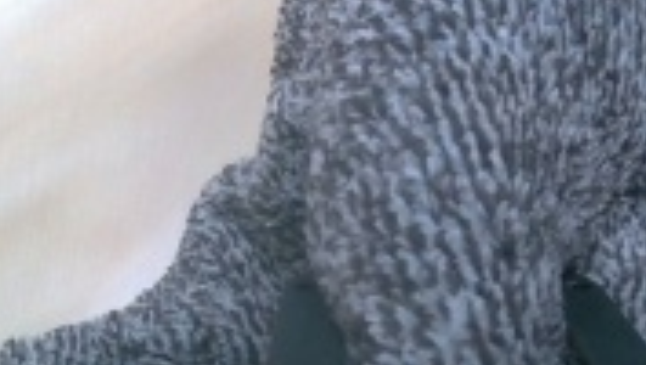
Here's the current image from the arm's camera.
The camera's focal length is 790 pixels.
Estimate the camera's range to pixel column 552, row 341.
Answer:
I'd say 7.8 cm.
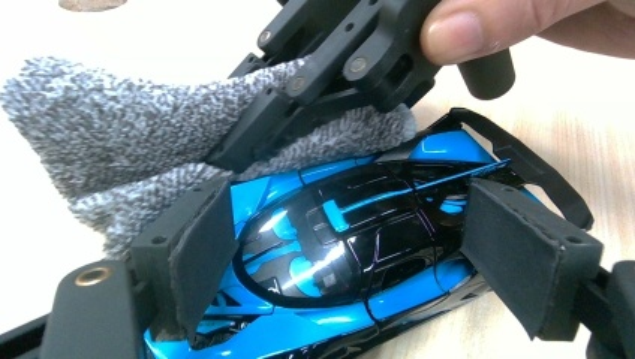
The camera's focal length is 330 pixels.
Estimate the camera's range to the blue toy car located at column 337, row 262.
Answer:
I'd say 9.5 cm.
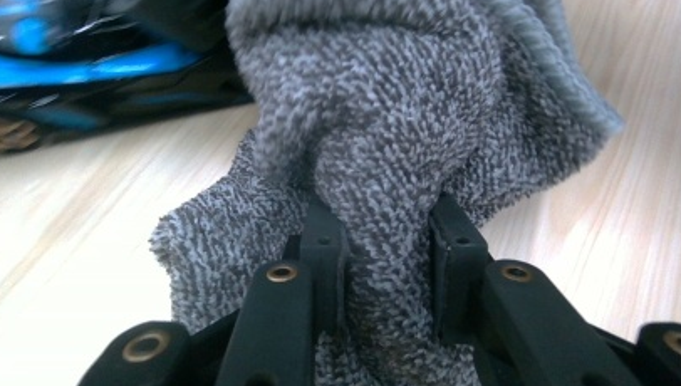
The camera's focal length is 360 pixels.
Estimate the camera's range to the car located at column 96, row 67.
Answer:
I'd say 10.5 cm.
